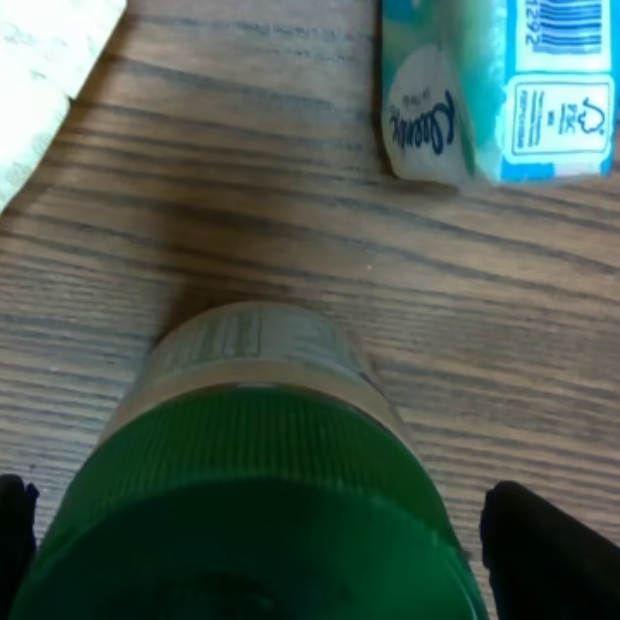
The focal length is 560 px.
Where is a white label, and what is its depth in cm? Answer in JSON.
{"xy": [560, 105], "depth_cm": 8.5}
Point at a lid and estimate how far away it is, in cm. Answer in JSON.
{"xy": [254, 507], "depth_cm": 6.4}
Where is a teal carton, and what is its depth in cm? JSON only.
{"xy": [503, 69], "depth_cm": 8.3}
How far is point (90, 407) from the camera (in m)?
0.153
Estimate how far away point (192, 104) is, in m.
0.135
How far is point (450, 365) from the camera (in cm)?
15.2
